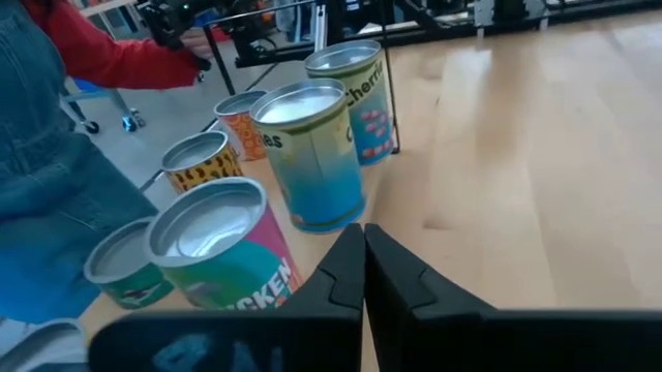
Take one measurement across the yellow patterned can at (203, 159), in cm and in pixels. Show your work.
Physical size: about 6.1 cm
Endpoints: (164, 171), (233, 150)
Apparent size = sqrt((233 - 164)^2 + (171 - 150)^2) = 72 px
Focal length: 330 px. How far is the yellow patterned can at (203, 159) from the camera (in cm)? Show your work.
Distance from the camera = focal length * physical size / apparent size = 330 * 6.1 / 72 = 28.0 cm
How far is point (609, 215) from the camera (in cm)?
27.3
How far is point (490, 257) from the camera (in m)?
0.27
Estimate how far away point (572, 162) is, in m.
0.33
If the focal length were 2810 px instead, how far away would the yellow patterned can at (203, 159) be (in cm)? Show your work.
Distance from the camera = focal length * physical size / apparent size = 2810 * 6.1 / 72 = 238.1 cm
